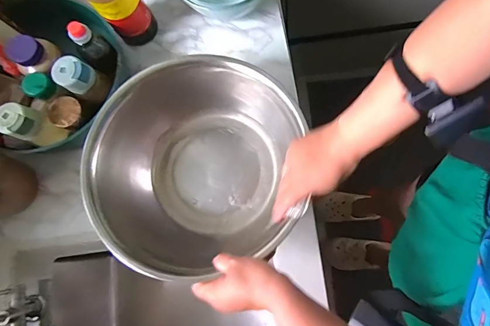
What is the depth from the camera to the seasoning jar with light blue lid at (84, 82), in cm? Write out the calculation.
Edges: (53, 62), (106, 96)
Physical span across the view ≈ 10.1 cm
Span in pixels = √((106 − 53)² + (96 − 62)²) = 63 px
Focal length ≈ 340 px
Distance from the camera = focal length × physical span ÷ span in pixels = 340 × 10.1 ÷ 63 = 54.5 cm
